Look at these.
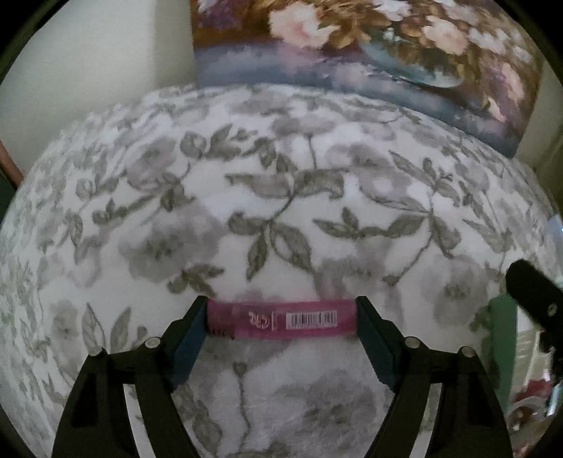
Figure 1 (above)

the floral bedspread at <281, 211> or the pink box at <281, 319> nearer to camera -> pink box
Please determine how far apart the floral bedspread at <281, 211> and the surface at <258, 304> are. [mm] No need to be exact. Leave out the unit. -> 65
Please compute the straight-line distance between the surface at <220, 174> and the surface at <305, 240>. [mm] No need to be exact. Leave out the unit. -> 86
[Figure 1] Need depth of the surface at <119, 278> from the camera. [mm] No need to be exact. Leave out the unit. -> 122
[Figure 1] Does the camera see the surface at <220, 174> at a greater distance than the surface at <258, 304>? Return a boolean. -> true
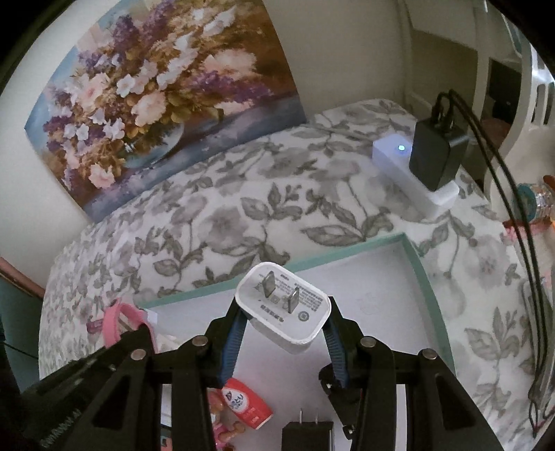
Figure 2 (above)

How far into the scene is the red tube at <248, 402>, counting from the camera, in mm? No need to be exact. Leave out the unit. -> 137
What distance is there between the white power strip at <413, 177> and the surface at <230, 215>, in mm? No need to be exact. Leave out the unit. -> 223
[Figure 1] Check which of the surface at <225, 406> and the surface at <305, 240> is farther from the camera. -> surface at <305, 240>
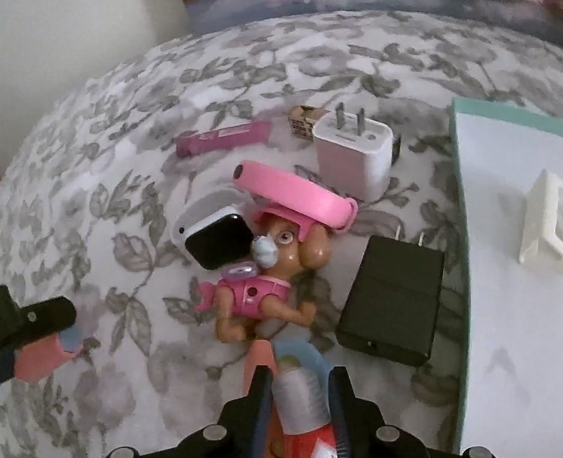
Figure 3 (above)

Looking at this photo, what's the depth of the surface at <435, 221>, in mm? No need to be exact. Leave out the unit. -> 164
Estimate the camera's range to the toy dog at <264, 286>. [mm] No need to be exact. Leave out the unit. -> 144
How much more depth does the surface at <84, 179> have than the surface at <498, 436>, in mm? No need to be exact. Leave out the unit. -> 202
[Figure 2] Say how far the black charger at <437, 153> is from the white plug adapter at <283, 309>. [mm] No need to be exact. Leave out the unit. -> 177
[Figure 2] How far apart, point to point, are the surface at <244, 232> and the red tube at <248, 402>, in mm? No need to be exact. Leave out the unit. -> 181
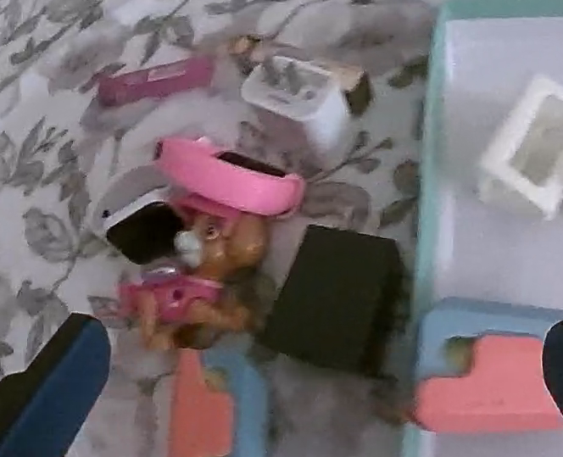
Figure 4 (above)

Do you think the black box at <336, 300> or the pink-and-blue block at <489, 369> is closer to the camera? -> pink-and-blue block
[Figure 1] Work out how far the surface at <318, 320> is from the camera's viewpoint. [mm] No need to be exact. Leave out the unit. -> 104
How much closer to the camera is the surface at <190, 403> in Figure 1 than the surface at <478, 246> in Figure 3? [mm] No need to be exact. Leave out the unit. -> 56
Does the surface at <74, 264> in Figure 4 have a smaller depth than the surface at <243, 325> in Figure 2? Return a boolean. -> false
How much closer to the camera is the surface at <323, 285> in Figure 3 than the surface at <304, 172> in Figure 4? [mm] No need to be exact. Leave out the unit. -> 84
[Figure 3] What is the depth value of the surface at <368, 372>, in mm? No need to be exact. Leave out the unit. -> 133
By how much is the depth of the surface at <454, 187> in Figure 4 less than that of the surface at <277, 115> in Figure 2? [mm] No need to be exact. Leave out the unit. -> 98
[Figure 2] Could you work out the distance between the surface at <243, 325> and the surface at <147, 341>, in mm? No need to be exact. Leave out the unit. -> 80
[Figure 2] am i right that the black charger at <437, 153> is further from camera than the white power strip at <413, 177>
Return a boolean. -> false
